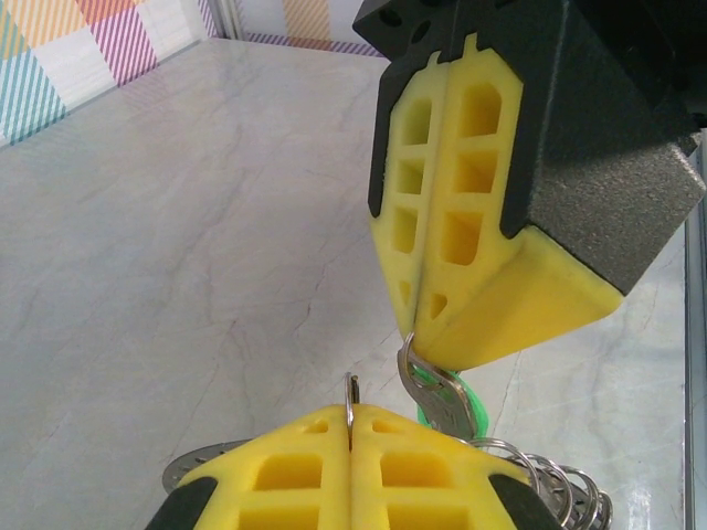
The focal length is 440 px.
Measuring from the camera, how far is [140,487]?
0.777ft

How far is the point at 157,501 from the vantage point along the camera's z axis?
231mm

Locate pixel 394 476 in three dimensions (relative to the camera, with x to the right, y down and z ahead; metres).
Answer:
(0.008, 0.036, 0.073)

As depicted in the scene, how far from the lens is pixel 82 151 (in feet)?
1.650

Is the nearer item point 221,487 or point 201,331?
point 221,487

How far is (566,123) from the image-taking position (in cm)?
6.7

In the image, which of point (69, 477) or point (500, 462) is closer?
point (500, 462)

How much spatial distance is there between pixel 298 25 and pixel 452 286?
0.792 m

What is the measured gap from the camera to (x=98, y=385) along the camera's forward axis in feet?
0.931

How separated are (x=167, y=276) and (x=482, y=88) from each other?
0.323 meters

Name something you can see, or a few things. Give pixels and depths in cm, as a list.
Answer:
- key (440,400): 10.2 cm

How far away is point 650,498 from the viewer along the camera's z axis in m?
0.215

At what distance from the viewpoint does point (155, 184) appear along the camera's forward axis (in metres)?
0.443

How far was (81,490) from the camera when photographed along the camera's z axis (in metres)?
0.238

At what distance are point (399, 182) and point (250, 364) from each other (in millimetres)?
218

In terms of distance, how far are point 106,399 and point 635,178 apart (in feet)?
0.997

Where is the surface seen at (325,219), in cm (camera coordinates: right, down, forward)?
(-1.9, -4.2, 38.5)

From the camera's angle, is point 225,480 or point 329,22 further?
point 329,22
